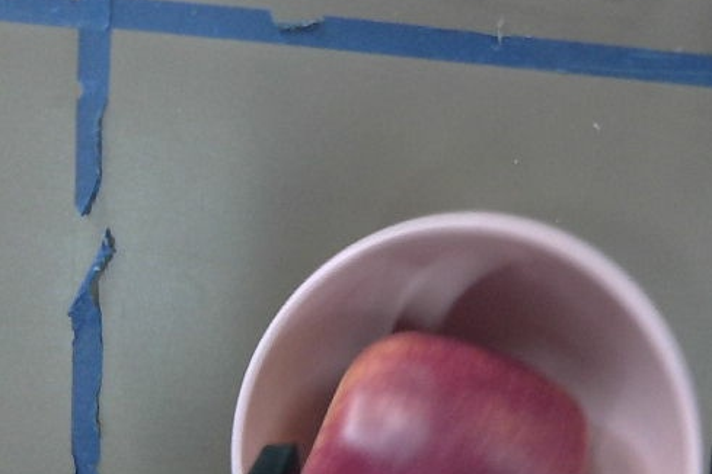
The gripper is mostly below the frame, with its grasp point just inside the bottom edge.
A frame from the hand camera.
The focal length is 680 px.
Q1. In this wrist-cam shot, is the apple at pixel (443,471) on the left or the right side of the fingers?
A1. Left

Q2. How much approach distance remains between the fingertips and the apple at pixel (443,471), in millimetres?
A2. Around 8 mm

